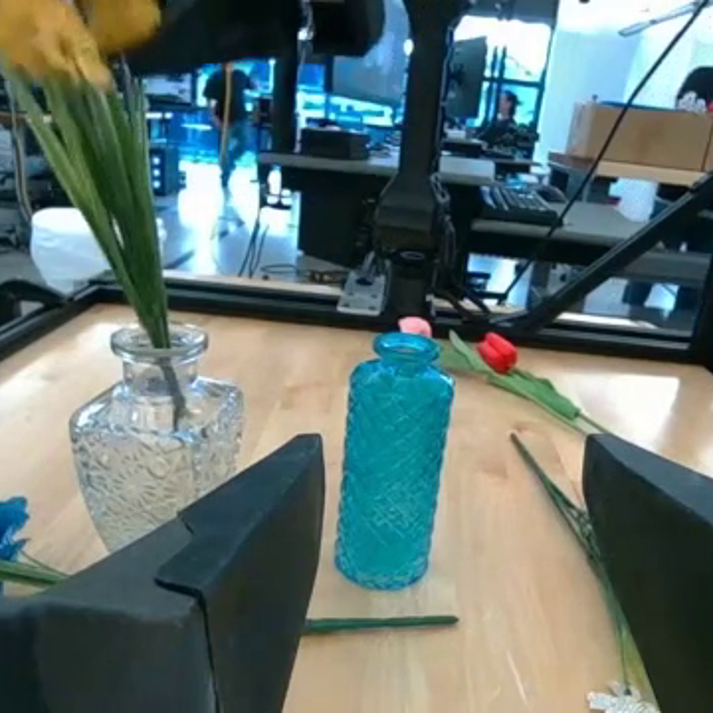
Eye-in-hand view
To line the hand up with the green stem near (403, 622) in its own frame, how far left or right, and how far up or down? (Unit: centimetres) Move 0.8 cm to the left and 17.9 cm down.
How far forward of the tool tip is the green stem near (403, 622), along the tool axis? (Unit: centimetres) The green stem near (403, 622) is 16.4 cm ahead.
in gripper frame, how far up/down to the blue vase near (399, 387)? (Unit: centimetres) In the gripper frame, the vertical correction needed to align with the blue vase near (399, 387) is 6.1 cm down.
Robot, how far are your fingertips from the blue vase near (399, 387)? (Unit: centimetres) 20.1 cm, roughly.
